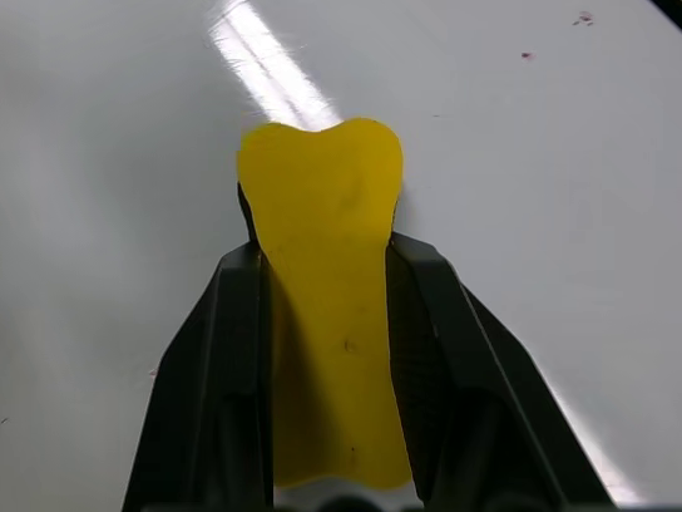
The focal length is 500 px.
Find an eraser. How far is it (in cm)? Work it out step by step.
Position in the image: (324, 236)
Opposite edges: (319, 130), (329, 475)
Span in the image = sqrt((329 - 319)^2 + (475 - 130)^2) = 345 px
Actual span: about 6.4 cm
Depth = focal length * actual span / span in the image = 500 * 6.4 / 345 = 9.3 cm
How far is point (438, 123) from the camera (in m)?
0.109
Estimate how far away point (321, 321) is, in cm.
9.0
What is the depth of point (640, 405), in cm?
9.5
